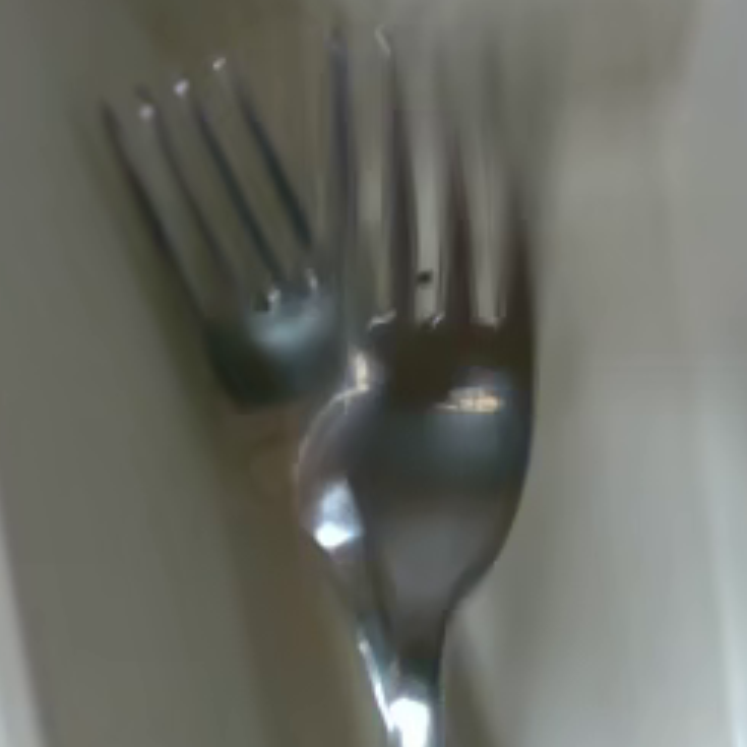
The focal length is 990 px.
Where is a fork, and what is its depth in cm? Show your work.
Position in the image: (413, 461)
Edges: (304, 523), (500, 548)
Apparent size = √((500 - 304)² + (548 - 523)²) = 198 px
Actual size ≈ 3.0 cm
Distance from the camera = focal length × actual size / apparent size = 990 × 3.0 / 198 = 15.0 cm
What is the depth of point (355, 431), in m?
0.15
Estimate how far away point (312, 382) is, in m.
0.15
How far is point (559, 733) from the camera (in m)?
0.15
